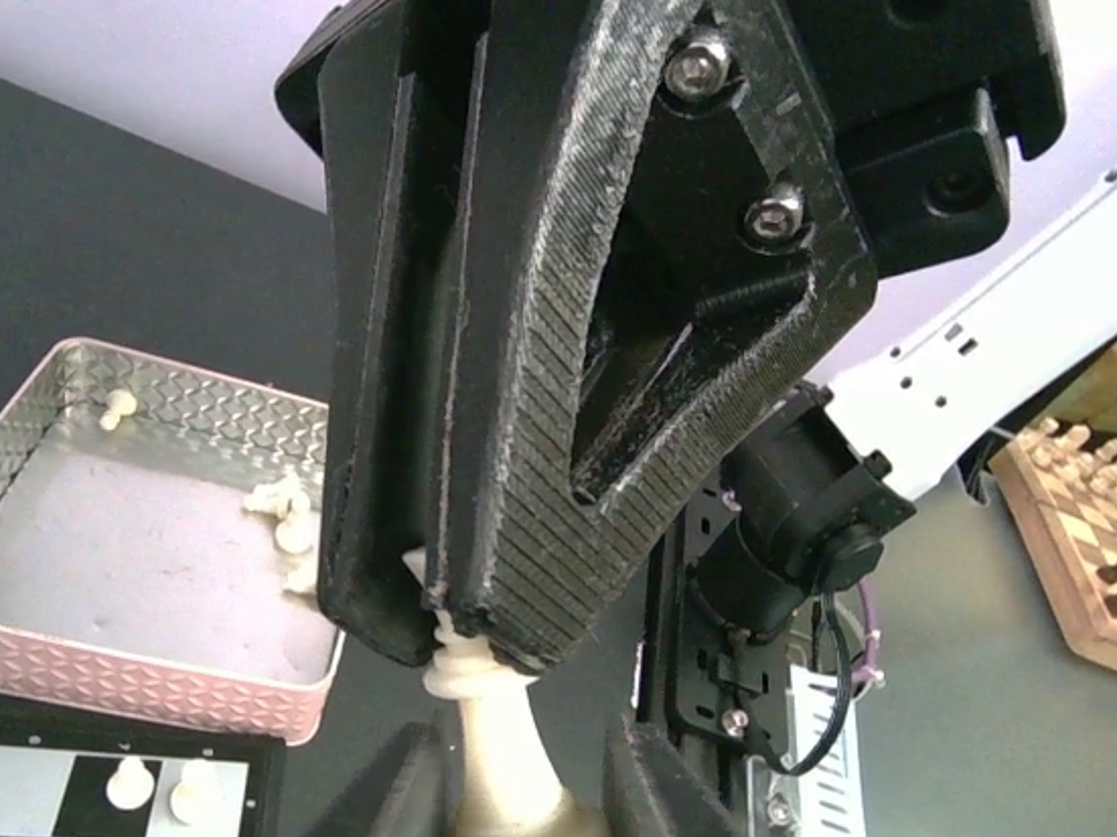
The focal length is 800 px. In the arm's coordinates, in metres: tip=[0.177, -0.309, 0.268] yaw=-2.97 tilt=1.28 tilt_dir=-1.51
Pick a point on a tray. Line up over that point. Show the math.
Tray: at (90, 568)
Spot straight below the gripper: (529, 766)
Gap right in the image ~ -0.134 m
Gap up in the image ~ 0.195 m
Image right, in the arm's axes = (cos(yaw), sin(yaw)) = (cos(-2.97), sin(-2.97)) = (-0.985, -0.171)
Image up, in the arm's axes = (-sin(yaw), cos(yaw)) = (0.171, -0.985)
Move = gap right * image right + gap up * image up = -0.134 * (-0.985, -0.171) + 0.195 * (0.171, -0.985) = (0.165, -0.169) m
New position = tip + move = (0.177, -0.309) + (0.165, -0.169) = (0.342, -0.478) m
Distance to move = sqrt(0.165**2 + (-0.169)**2) = 0.236 m
Lined up already (within 0.02 m)? 0.236 >= 0.02, so no
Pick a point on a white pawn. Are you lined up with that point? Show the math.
White pawn: at (130, 785)
Spot straight below the gripper: (529, 766)
Gap right in the image ~ -0.080 m
Gap up in the image ~ 0.091 m (as if seen from straight overhead; perspective puts the point's pixel below the landing spot)
Image right, in the arm's axes = (cos(yaw), sin(yaw)) = (cos(-2.97), sin(-2.97)) = (-0.985, -0.171)
Image up, in the arm's axes = (-sin(yaw), cos(yaw)) = (0.171, -0.985)
Move = gap right * image right + gap up * image up = -0.080 * (-0.985, -0.171) + 0.091 * (0.171, -0.985) = (0.094, -0.076) m
New position = tip + move = (0.177, -0.309) + (0.094, -0.076) = (0.271, -0.385) m
Distance to move = sqrt(0.094**2 + (-0.076)**2) = 0.121 m
Lined up (within 0.02 m)? 0.121 >= 0.02, so no
